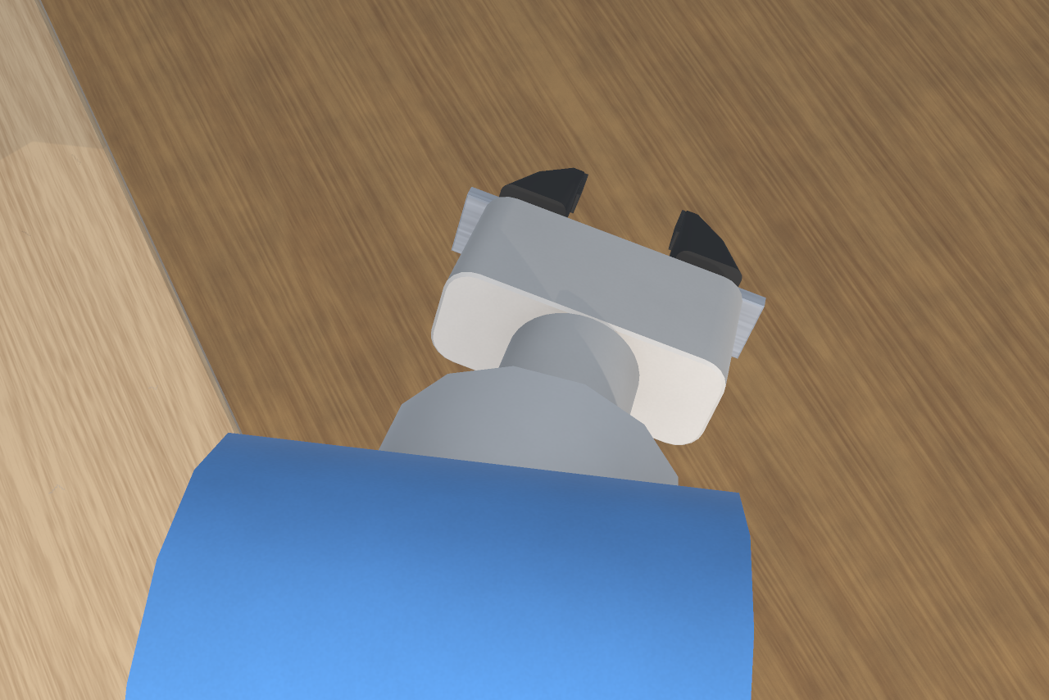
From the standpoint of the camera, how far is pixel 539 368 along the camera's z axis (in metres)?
0.348

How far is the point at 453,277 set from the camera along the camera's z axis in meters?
0.375

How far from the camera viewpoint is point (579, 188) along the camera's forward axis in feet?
1.465

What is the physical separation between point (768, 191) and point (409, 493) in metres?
1.316

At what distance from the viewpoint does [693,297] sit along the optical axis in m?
0.392

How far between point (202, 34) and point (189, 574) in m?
1.474

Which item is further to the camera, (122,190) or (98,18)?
(98,18)

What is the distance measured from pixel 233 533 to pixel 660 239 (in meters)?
1.270

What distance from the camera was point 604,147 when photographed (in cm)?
154.2

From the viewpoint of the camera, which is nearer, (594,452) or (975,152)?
(594,452)

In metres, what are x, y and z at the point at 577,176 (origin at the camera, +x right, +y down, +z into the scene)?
(0.019, -0.061, 0.443)

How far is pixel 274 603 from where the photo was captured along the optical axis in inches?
9.49

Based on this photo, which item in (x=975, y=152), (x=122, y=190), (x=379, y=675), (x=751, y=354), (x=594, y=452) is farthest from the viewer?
(x=975, y=152)

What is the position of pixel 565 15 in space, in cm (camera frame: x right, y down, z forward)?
(5.3, -43.1, 162.1)

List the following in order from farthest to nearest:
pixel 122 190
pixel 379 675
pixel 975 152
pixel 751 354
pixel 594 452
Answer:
pixel 975 152, pixel 751 354, pixel 122 190, pixel 594 452, pixel 379 675

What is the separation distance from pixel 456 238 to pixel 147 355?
0.681 ft

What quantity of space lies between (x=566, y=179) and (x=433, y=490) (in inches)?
7.63

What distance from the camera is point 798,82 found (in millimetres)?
1583

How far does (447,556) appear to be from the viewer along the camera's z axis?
0.249 m

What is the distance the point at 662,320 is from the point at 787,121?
1.245 meters

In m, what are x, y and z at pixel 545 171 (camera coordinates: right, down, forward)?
(0.007, -0.061, 0.433)

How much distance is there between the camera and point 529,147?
60.64 inches

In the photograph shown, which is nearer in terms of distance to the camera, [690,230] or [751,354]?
[690,230]
